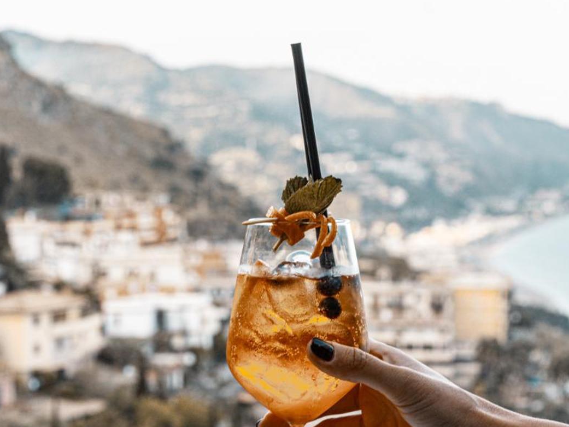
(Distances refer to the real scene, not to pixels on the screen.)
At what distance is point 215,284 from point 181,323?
2.03m

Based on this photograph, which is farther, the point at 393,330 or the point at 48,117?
the point at 48,117

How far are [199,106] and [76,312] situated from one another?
1576 cm

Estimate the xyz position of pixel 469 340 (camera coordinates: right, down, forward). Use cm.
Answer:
(589, 403, 3263)

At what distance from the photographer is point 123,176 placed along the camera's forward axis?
134ft

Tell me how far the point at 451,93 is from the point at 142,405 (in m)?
20.0

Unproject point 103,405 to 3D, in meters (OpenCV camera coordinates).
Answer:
(-5.40, 5.73, 30.63)

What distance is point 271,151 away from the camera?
137 feet

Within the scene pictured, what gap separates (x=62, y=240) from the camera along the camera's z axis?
34972mm

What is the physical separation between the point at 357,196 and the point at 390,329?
7.32 m

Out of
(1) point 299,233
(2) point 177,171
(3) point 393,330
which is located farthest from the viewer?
(2) point 177,171

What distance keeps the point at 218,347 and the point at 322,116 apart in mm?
8699

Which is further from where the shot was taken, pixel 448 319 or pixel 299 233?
pixel 448 319

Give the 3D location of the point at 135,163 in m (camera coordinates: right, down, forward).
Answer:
(-6.07, -2.03, 42.29)

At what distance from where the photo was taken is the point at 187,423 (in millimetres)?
30107

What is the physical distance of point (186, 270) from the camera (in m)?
34.2

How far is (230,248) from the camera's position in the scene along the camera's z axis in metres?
37.0

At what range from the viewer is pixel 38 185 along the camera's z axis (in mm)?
37206

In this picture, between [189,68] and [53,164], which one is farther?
[189,68]

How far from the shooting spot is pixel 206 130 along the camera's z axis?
146 feet

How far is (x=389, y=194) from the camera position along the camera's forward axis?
3717 cm

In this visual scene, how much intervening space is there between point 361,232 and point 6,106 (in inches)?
673

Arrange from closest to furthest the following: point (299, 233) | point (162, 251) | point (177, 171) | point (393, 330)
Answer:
point (299, 233) → point (393, 330) → point (162, 251) → point (177, 171)
